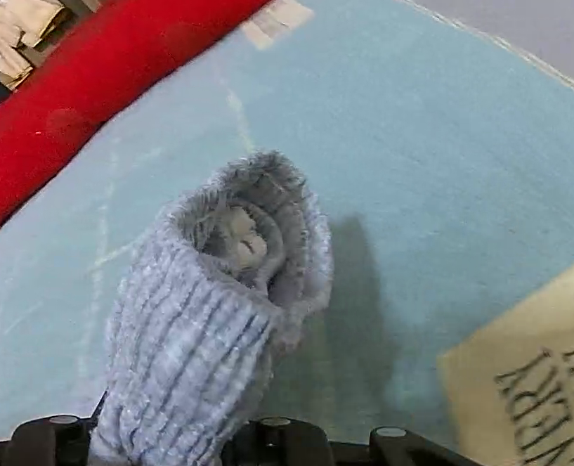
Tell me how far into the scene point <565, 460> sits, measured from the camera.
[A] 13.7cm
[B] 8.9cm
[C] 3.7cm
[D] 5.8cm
A
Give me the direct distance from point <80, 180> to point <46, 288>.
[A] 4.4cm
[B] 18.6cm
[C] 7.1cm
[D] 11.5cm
B
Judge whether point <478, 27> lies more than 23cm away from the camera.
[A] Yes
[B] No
A
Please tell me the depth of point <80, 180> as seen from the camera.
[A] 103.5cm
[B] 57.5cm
B
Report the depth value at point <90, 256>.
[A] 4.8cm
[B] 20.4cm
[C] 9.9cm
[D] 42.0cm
D
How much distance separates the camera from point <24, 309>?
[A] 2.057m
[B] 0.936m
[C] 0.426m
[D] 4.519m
C
